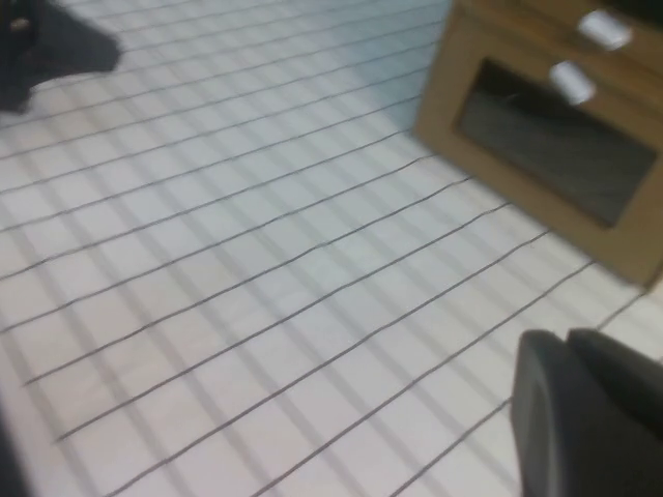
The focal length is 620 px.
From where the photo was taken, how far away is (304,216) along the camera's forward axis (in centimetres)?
55.1

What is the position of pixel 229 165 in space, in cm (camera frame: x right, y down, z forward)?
(-8.9, -8.6, 59.5)

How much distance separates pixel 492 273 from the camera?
1.721ft

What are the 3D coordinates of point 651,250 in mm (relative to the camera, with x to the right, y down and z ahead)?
(265, -4, 511)

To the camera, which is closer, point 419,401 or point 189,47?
point 419,401

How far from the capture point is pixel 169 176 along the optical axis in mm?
569

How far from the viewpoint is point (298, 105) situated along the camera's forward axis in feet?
2.28

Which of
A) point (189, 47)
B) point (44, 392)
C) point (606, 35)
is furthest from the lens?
point (189, 47)

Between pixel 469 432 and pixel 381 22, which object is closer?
pixel 469 432

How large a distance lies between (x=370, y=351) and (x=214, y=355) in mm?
109

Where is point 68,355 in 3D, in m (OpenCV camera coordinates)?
(-0.166, 0.065, 0.411)

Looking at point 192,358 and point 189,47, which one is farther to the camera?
point 189,47

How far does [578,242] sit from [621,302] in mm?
67

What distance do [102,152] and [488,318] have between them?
1.233ft

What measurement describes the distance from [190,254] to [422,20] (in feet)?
1.96

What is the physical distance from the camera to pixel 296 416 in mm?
397

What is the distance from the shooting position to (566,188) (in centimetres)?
55.3

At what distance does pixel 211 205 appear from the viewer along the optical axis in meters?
0.55

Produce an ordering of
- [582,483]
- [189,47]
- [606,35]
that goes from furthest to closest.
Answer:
[189,47] > [606,35] > [582,483]

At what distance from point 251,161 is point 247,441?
1.003ft

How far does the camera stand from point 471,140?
61.1 cm

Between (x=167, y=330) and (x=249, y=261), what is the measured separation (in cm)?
9.3

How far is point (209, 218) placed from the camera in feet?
1.75
